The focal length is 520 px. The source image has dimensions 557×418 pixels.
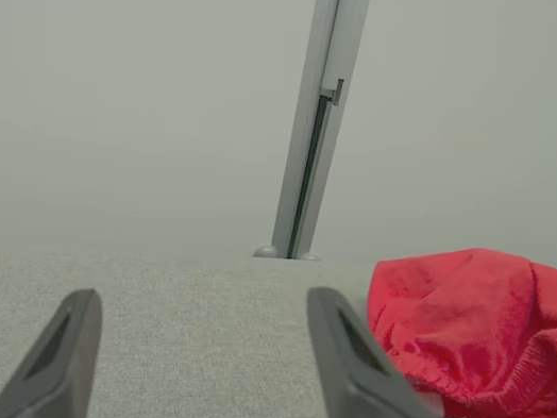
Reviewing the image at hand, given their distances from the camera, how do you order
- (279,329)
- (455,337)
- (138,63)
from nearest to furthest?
1. (455,337)
2. (279,329)
3. (138,63)

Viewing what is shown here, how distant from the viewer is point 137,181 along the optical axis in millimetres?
767

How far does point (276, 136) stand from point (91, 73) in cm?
27.3

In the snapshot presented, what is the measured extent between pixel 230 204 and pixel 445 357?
1.832 ft

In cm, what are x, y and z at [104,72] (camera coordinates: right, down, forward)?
(-23.6, -18.4, 70.5)

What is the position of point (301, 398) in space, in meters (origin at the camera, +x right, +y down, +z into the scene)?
(0.013, 0.108, 0.293)

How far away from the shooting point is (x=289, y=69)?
0.754m

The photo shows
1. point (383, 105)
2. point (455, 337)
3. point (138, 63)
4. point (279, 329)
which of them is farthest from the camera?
point (383, 105)

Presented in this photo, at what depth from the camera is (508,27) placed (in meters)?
0.769

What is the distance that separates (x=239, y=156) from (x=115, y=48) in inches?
8.93

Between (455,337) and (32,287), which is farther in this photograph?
(32,287)

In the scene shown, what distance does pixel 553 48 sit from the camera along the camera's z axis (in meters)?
0.789

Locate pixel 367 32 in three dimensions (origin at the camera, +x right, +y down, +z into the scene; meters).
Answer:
(0.115, -0.233, 0.741)

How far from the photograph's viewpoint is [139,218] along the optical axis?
78.9 cm

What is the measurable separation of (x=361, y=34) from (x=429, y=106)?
0.145 meters

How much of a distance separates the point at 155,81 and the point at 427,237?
486 mm

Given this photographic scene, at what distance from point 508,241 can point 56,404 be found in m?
0.910

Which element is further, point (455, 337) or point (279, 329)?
point (279, 329)

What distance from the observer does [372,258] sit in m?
0.865

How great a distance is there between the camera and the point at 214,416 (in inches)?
10.50

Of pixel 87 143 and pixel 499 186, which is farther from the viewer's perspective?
pixel 499 186

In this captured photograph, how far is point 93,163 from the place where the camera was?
745mm

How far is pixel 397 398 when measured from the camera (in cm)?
7.5
